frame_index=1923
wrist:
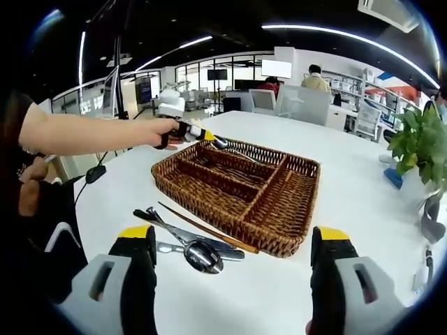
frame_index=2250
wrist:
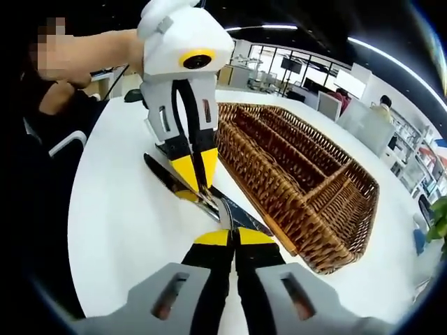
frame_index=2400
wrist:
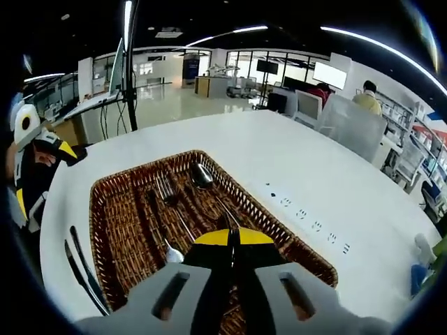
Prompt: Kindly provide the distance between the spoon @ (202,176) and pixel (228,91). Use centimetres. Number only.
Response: 516.1

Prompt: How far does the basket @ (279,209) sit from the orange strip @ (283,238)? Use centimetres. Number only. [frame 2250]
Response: 3.5

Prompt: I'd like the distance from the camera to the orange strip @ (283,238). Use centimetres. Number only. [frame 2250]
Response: 14.2

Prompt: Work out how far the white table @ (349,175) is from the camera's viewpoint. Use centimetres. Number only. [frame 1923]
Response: 35.9

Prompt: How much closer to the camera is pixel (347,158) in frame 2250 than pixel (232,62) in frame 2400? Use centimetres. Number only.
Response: 518.8

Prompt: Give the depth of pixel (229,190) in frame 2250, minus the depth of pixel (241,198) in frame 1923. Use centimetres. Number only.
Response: -10.5

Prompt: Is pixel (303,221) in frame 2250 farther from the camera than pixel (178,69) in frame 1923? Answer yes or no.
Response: no

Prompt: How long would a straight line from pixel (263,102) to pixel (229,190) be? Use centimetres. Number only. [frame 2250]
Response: 52.2

